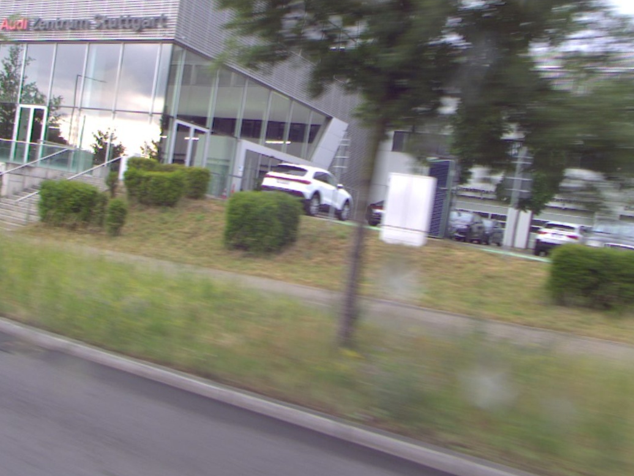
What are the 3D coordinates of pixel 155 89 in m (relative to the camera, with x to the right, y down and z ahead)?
(-7.62, -6.71, 28.15)

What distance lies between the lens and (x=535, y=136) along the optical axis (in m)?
5.92

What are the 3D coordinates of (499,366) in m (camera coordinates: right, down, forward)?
(1.87, 1.27, 6.31)

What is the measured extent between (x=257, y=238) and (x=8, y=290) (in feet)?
24.6

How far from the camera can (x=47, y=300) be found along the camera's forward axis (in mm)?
7558

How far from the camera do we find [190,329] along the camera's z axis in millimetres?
7086

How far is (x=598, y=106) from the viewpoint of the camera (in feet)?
15.0

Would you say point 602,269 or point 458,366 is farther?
point 602,269

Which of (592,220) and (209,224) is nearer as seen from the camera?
(592,220)

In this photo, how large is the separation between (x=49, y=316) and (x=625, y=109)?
6.47m

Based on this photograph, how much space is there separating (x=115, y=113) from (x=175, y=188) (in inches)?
516

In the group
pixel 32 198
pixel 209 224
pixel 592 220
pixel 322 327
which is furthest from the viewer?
pixel 32 198

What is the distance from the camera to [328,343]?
6.72m

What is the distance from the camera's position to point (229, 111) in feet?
182

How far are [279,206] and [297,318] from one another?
7.46 meters

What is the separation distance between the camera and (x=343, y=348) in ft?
21.8

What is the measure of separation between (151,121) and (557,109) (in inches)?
994

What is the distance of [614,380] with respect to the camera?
19.5 feet

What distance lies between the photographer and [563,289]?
466 inches

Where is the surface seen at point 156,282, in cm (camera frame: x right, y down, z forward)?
(-243, 64, 905)

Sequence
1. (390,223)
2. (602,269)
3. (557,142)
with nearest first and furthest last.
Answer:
(557,142) → (602,269) → (390,223)

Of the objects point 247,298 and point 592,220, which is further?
point 247,298

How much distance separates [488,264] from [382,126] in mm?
8739
